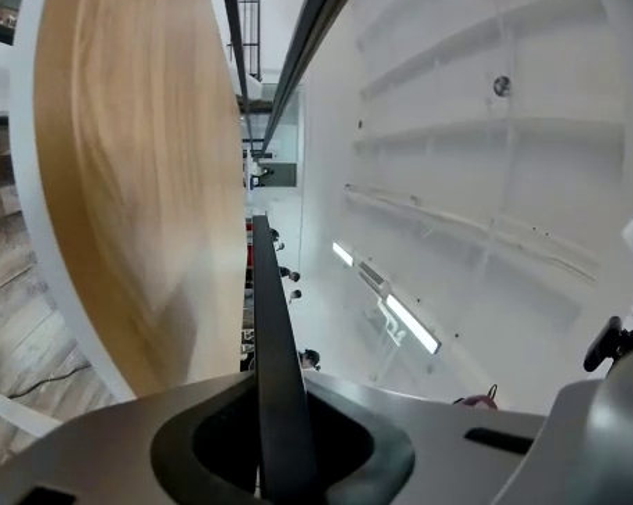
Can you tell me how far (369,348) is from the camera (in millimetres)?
4254

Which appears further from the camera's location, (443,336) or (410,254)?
(410,254)

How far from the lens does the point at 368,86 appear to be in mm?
4796

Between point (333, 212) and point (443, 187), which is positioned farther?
point (333, 212)

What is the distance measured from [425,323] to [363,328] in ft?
5.53

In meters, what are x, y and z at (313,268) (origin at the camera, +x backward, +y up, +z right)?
(-6.784, -0.512, -0.105)

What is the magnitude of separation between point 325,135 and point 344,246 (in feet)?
10.66

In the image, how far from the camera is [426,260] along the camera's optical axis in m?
3.35

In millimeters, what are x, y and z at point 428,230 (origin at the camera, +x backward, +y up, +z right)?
(-3336, 359, 1814)

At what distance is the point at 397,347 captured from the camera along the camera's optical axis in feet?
9.80

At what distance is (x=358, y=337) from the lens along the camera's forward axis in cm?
457.5

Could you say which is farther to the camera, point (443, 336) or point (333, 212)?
point (333, 212)

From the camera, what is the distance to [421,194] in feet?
11.63

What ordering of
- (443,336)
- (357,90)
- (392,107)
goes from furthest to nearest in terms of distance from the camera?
(357,90)
(392,107)
(443,336)

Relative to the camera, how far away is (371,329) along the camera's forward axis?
431.7cm

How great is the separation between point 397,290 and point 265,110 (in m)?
3.70

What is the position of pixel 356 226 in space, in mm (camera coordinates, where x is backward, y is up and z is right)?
(-5608, 677, 1045)

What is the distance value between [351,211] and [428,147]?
278.0cm

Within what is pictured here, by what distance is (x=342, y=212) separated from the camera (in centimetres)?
639.7

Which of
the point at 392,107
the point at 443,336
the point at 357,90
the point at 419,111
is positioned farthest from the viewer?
the point at 357,90

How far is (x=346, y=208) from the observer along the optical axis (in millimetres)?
6119

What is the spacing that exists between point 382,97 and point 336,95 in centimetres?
160.4

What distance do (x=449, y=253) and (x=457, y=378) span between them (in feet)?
5.73
